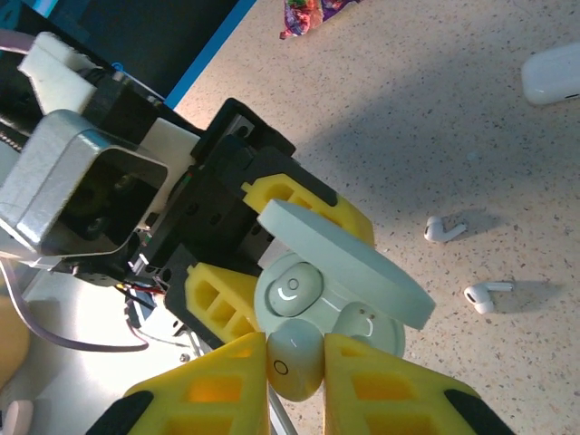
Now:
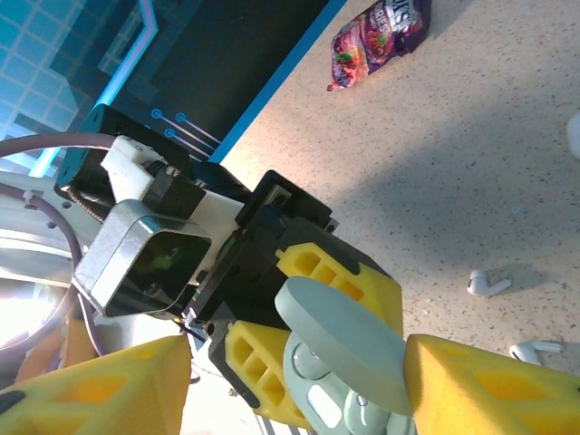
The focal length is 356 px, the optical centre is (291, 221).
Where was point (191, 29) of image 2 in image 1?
out of view
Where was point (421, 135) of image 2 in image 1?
[378, 84]
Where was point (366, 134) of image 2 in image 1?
[321, 85]
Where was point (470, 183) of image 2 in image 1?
[427, 131]
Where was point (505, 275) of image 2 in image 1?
[460, 220]
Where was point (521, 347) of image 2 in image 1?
[475, 288]
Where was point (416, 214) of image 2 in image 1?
[373, 164]
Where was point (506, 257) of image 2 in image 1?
[461, 203]
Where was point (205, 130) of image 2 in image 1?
[146, 84]
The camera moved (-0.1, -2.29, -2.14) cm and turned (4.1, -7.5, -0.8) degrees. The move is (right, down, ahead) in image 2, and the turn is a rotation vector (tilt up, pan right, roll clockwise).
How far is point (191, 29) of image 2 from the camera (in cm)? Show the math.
Match in image 1: out of view, so can't triangulate
Depth: about 58.5 cm
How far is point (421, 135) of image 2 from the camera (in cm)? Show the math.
Match in image 1: (378, 84)
Lens distortion: small
Corrected for the turn = (378, 84) rotated by (-4.1, 7.5, 0.8) degrees = (428, 109)
Parallax in y = 109 - 135 = -26 px
Pixels from centre = 109 - 221 = -112 px
Depth = (focal length * move down - pixels from centre * move ahead) / parallax = (356 * (-2.29) - (-112) * (-2.14)) / (-26) = (-815.24 - 239.68) / (-26) = -1054.92 / (-26) = 40.6 cm
